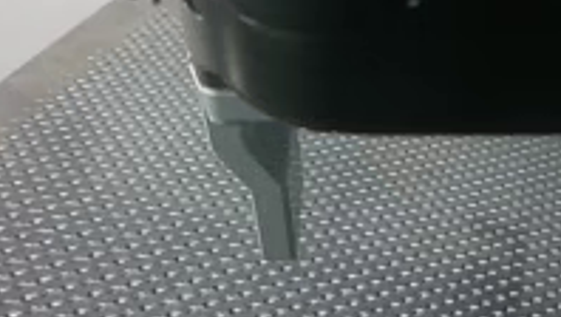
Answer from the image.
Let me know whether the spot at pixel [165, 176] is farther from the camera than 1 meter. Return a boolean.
false

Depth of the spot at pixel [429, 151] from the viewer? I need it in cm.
The depth is 84.8 centimeters.

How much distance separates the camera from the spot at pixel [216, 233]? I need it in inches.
That's 28.1 inches.

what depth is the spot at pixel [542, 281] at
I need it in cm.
I'd say 69.2 centimeters.

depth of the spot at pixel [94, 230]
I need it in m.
About 0.704 meters.

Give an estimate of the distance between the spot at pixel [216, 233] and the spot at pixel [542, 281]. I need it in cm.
It's about 27.3 centimeters.

